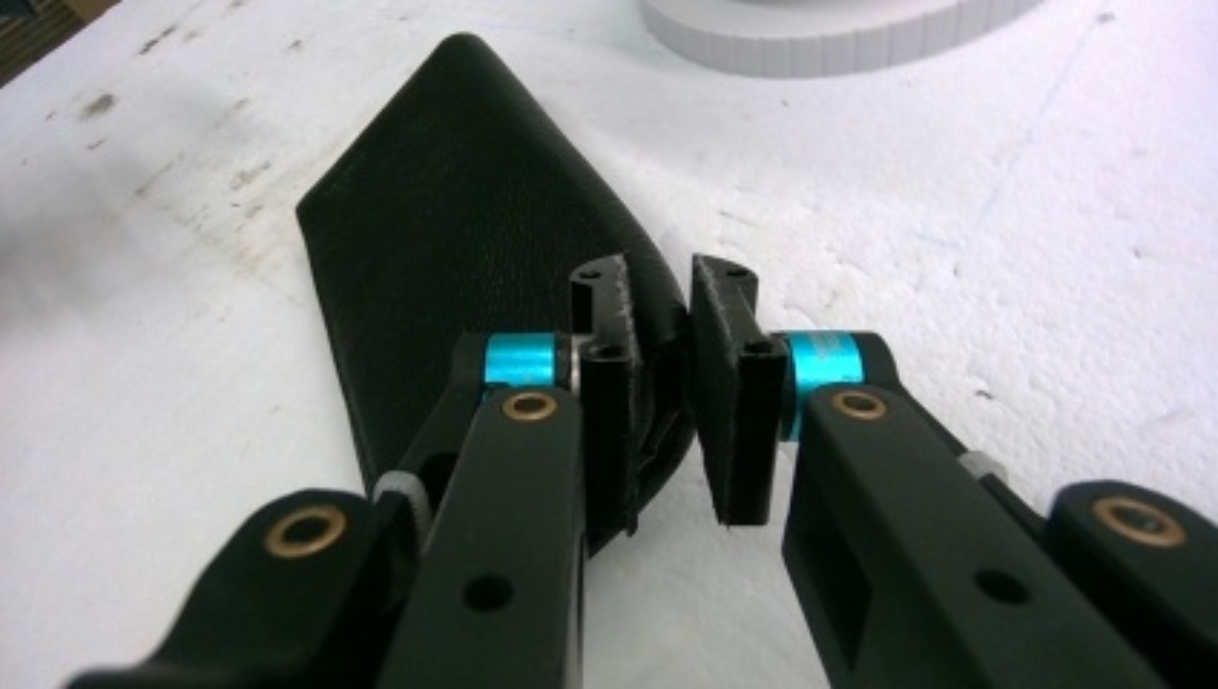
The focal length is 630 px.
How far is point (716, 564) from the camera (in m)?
0.14
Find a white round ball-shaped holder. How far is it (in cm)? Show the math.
Pixel: (779, 38)
Endpoints: (659, 38), (975, 38)
Span in the image = 975 - 659 = 316 px
True span ≈ 10.9 cm
Depth = focal length × true span / span in the image = 630 × 10.9 / 316 = 21.7 cm
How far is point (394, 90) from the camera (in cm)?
29.2
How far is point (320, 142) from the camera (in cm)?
28.7
